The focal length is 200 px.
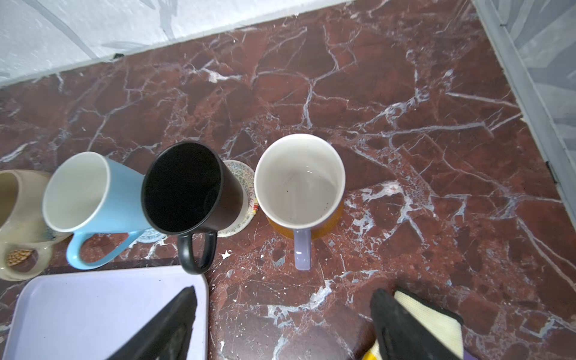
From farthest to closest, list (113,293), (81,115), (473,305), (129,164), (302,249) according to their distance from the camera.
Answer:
(81,115) → (129,164) → (113,293) → (473,305) → (302,249)

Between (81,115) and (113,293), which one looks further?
(81,115)

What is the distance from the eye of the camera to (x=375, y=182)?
271mm

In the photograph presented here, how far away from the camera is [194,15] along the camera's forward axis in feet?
1.362

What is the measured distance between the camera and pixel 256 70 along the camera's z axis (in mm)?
360

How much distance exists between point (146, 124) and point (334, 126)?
1.101 ft

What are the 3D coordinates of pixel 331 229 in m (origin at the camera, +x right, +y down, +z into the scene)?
(0.066, 0.057, 0.260)

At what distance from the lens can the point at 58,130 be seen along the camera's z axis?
1.356ft

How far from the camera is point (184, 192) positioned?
253mm

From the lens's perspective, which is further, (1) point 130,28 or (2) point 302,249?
(1) point 130,28

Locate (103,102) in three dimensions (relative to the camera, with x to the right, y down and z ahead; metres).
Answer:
(-0.358, -0.150, 0.411)

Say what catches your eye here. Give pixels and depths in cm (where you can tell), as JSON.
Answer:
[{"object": "golden woven rattan coaster", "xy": [18, 257]}, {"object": "smooth amber-brown round coaster", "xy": [325, 227]}, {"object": "black handled mug", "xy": [186, 187], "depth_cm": 25.6}, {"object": "beige-yellow mug", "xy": [16, 203]}, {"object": "light-blue coiled-rope coaster", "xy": [151, 235]}]

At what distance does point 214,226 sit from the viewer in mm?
208

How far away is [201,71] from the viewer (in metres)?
0.384

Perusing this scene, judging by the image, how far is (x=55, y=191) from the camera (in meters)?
0.230

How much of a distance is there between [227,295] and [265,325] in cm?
5.9

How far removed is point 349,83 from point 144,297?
1.383ft

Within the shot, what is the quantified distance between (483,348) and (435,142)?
218mm
